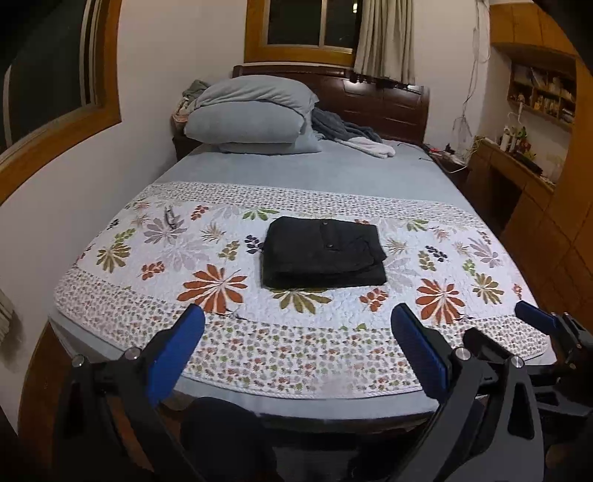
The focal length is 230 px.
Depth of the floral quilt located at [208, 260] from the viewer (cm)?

61.0 centimeters

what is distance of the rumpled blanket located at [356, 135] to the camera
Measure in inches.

57.7 inches

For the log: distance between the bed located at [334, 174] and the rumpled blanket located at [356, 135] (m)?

0.600 meters

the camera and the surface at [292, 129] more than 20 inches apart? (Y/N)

Y

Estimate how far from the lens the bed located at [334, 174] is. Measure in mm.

1110 millimeters

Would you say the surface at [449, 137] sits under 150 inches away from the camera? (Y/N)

Y

